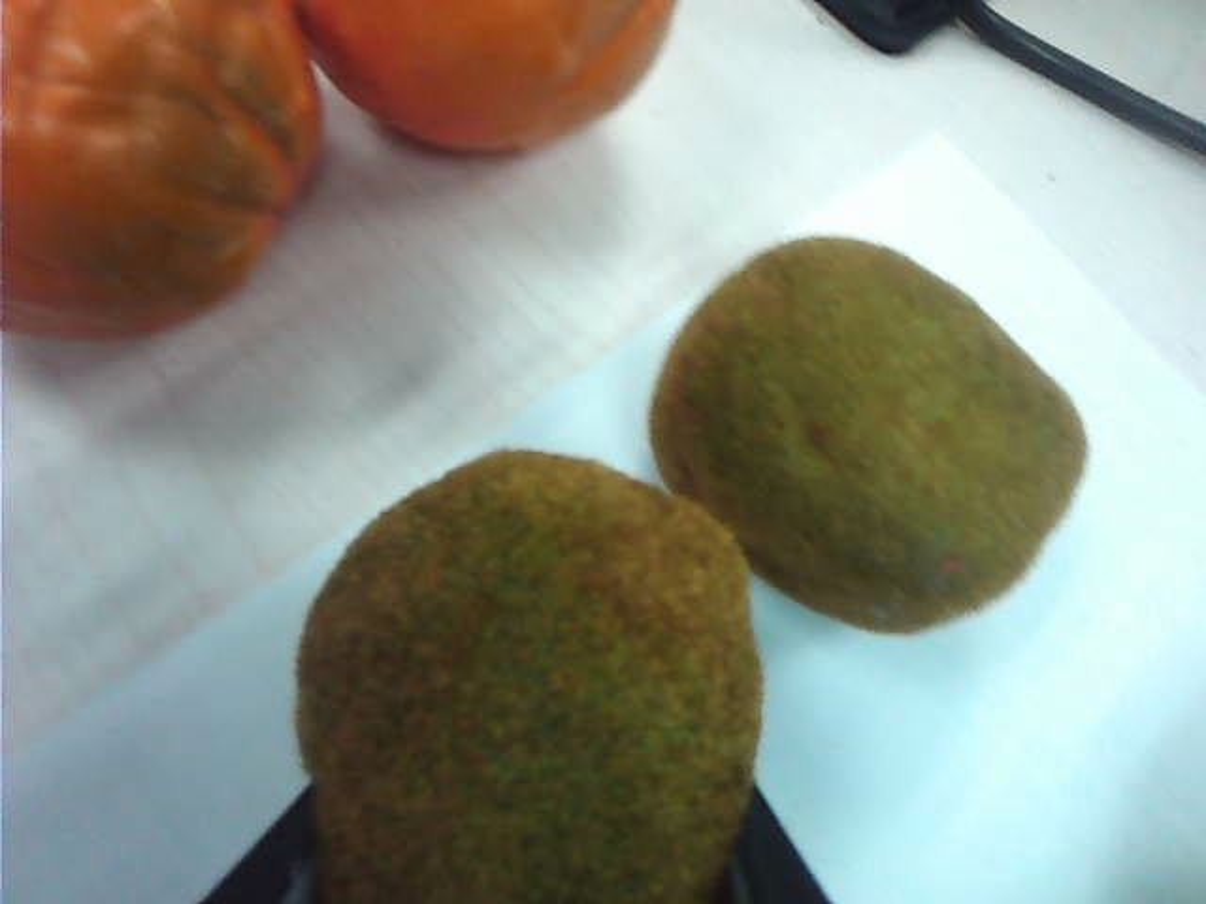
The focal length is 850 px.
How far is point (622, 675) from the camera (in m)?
0.081
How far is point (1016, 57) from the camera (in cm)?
23.0
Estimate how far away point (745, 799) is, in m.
0.088
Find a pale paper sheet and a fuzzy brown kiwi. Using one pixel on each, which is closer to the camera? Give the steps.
Pale paper sheet: at (1056, 756), depth ≈ 16.2 cm
Fuzzy brown kiwi: at (532, 688), depth ≈ 8.0 cm
Depths: 8.0 < 16.2
Answer: fuzzy brown kiwi
